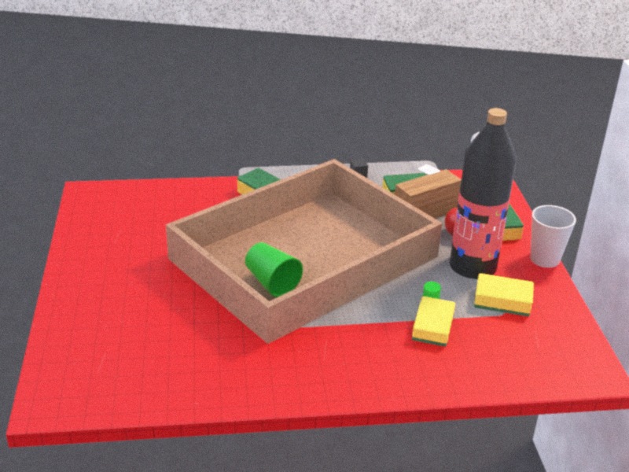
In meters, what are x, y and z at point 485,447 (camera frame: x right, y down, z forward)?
(0.472, 0.582, 2.440)

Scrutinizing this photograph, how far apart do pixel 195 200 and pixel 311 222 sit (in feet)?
0.810

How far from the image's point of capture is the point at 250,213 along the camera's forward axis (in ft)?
5.559

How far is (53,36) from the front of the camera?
15.772ft

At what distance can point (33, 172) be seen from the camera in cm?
359.9

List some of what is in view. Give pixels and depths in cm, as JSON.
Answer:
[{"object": "cup", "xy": [549, 234], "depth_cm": 158.7}, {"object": "sponge", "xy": [433, 321], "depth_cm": 145.2}]

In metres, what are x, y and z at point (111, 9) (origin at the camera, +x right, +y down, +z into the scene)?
(-1.152, -1.286, 5.015)

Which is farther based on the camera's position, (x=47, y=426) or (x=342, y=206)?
(x=342, y=206)

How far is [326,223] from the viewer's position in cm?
173.3

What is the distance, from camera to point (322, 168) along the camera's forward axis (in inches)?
69.78

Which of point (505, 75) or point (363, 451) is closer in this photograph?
point (363, 451)

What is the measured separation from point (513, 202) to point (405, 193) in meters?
0.264

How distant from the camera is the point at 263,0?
486.8 cm

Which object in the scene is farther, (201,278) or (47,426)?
(201,278)

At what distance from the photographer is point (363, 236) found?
169.8 cm

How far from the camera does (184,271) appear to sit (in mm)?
1587

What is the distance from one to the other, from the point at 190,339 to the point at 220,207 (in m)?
0.296

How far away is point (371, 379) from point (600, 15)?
3.844 m
